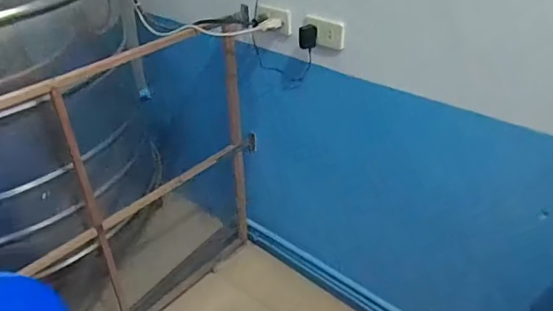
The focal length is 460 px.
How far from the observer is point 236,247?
1.74 metres

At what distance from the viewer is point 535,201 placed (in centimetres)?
105.6

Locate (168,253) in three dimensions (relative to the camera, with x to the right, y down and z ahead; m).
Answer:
(-0.408, 0.371, 1.756)

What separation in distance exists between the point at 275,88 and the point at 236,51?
16.2 cm

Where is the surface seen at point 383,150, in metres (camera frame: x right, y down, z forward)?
(0.316, -0.014, 1.369)

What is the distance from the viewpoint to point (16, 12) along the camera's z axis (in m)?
1.07

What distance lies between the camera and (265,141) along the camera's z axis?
5.080 ft

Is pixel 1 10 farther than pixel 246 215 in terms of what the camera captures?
No

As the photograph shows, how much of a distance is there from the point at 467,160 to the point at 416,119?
0.552ft

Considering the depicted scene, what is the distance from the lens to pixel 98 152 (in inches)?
47.78

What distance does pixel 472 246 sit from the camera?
1.26 metres

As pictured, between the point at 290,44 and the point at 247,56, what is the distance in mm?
153

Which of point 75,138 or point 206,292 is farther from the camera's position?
point 206,292

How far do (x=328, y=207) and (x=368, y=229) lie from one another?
151 millimetres

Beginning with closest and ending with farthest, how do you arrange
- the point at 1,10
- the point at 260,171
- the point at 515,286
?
the point at 1,10, the point at 515,286, the point at 260,171

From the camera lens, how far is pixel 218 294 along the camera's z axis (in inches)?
64.54

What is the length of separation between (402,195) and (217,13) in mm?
787

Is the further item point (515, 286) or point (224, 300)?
point (224, 300)

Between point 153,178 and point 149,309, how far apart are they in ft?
1.49

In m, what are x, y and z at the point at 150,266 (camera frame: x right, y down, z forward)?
(-0.468, 0.415, 1.730)

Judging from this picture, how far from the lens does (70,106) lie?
3.565ft

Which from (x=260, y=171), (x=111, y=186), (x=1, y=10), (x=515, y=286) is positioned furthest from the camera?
(x=260, y=171)

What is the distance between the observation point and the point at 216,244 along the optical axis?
67.54 inches
